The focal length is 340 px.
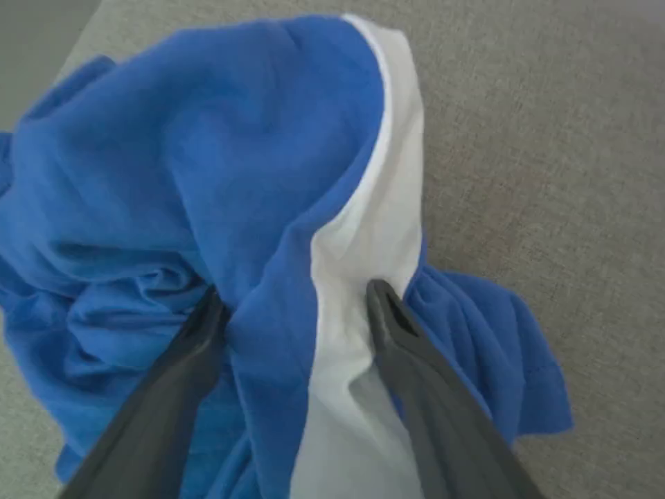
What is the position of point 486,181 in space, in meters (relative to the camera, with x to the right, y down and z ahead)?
(0.076, -0.033, 0.171)

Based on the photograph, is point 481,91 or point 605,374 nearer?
point 605,374

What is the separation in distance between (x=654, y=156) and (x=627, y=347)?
103 millimetres

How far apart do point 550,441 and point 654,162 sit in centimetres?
15.3

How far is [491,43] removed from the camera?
0.618 feet

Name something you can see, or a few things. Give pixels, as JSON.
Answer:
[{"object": "garment", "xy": [205, 160]}]

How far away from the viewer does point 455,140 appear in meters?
0.174

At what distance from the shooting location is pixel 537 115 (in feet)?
0.593

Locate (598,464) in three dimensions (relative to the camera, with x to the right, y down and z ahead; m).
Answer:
(0.115, 0.093, 0.149)

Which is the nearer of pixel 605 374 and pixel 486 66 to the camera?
pixel 605 374

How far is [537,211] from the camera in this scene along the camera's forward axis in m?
0.170

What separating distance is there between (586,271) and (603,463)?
0.084m

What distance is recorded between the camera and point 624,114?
184 millimetres

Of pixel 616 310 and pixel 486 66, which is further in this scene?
pixel 486 66

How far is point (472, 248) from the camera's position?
0.537ft

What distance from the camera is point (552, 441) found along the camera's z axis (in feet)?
0.491

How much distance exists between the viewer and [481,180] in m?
0.171

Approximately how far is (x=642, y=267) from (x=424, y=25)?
168 millimetres
